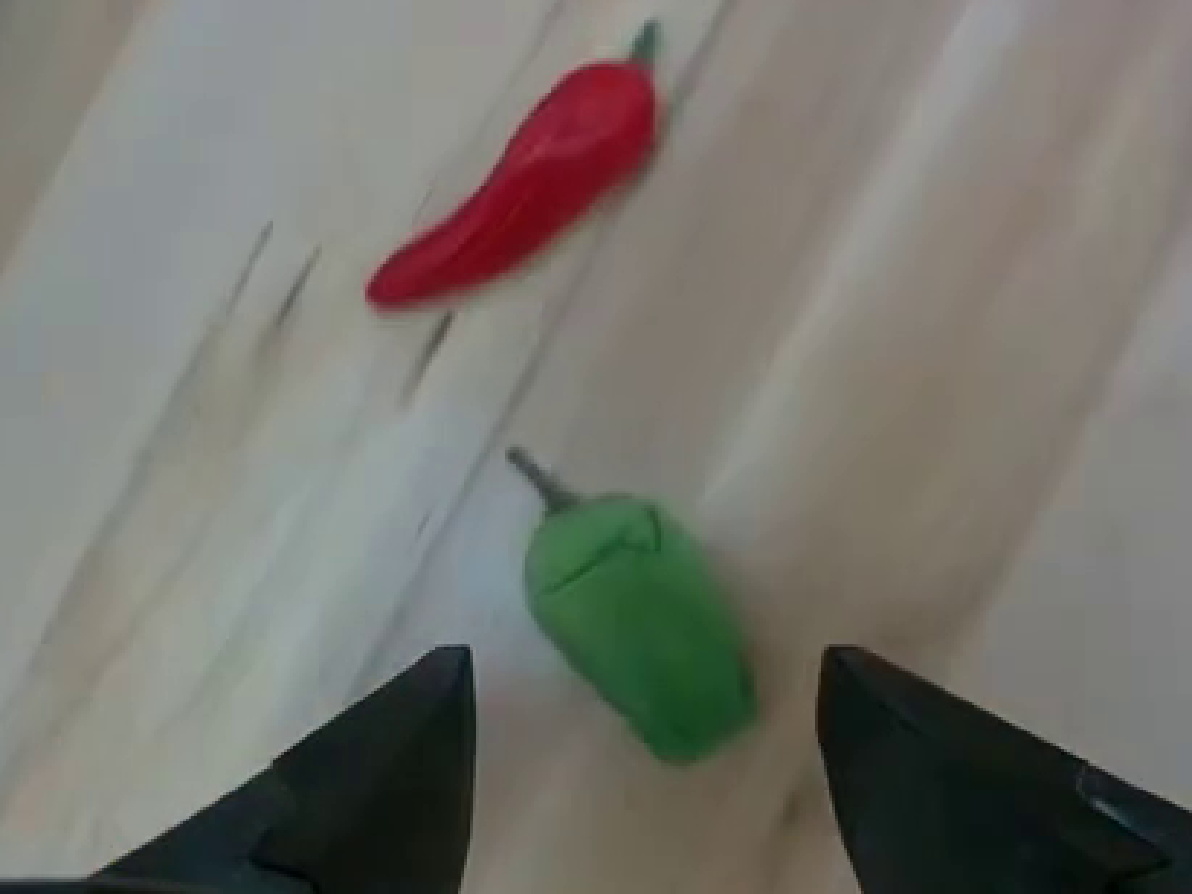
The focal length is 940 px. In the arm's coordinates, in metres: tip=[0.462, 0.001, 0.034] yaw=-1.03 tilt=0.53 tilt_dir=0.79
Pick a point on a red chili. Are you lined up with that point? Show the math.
Red chili: pixel (581, 146)
Going straight down, the gripper lands at: (653, 694)
Gap right in the picture ≈ -0.009 m
Gap up in the picture ≈ 0.081 m
Picture right, in the arm's axes = (cos(yaw), sin(yaw)) = (cos(-1.03), sin(-1.03)) = (0.515, -0.857)
Picture up, in the arm's axes = (-sin(yaw), cos(yaw)) = (0.857, 0.515)
Move = gap right · picture right + gap up · picture up = -0.009 · (0.515, -0.857) + 0.081 · (0.857, 0.515) = (0.065, 0.049) m
Target = tip + move = (0.462, 0.001) + (0.065, 0.049) = (0.527, 0.050) m
Distance to move = √(0.065² + 0.049²) = 0.081 m
Lined up (within 0.02 m)? 0.081 ≥ 0.02, so no
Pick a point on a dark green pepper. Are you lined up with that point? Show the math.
Dark green pepper: pixel (630, 610)
Going straight down, the gripper lands at: (653, 694)
Gap right in the picture ≈ -0.003 m
Gap up in the picture ≈ 0.010 m
Picture right, in the arm's axes = (cos(yaw), sin(yaw)) = (cos(-1.03), sin(-1.03)) = (0.515, -0.857)
Picture up, in the arm's axes = (-sin(yaw), cos(yaw)) = (0.857, 0.515)
Move = gap right · picture right + gap up · picture up = -0.003 · (0.515, -0.857) + 0.010 · (0.857, 0.515) = (0.007, 0.008) m
Target = tip + move = (0.462, 0.001) + (0.007, 0.008) = (0.469, 0.009) m
Distance to move = √(0.007² + 0.008²) = 0.011 m
Lined up (within 0.02 m)? 0.011 < 0.02, so yes
